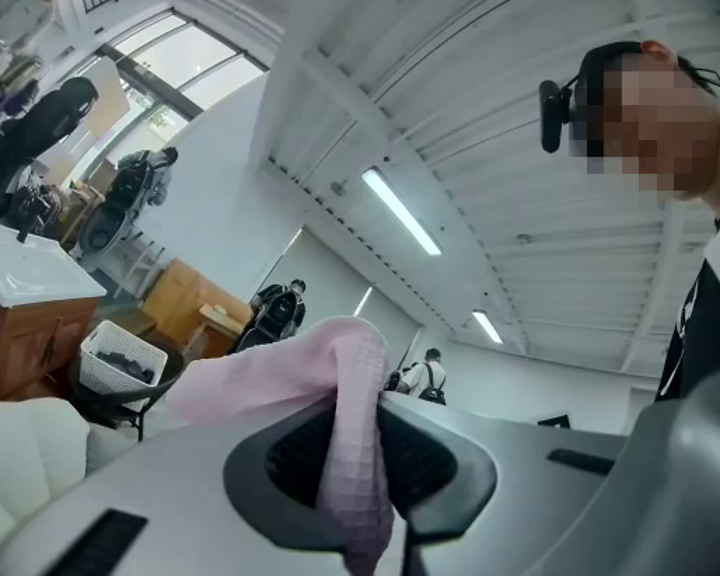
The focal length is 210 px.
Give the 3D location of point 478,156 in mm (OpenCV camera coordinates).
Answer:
(992, -1093, 1479)

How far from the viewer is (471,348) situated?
478.9 centimetres

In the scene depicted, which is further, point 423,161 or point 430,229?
point 430,229

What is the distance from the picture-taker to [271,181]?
2.936 meters

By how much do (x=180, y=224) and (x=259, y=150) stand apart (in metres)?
1.447

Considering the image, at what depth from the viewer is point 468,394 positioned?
13.643 feet

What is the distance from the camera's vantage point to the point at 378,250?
12.480 ft

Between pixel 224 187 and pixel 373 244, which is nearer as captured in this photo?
pixel 224 187

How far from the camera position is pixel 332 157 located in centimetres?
229.9

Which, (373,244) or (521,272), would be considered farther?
(373,244)

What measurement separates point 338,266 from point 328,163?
5.934 feet

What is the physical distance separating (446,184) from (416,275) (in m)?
2.133

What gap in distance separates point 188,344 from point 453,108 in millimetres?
3193

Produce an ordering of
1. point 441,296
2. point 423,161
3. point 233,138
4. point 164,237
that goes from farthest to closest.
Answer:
point 441,296
point 233,138
point 164,237
point 423,161

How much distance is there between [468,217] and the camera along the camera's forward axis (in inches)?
83.51

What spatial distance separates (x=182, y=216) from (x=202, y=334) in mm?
1585

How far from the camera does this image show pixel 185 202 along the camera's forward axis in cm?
223.5

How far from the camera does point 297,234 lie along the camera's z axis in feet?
10.744

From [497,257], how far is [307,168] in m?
2.778

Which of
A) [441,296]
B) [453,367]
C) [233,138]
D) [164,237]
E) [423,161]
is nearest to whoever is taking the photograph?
[423,161]

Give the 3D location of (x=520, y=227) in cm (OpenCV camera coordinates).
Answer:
(162.5, -60.6, 182.8)

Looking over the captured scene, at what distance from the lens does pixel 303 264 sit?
3385 millimetres

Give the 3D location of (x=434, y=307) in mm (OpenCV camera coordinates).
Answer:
(1721, 450, 4732)
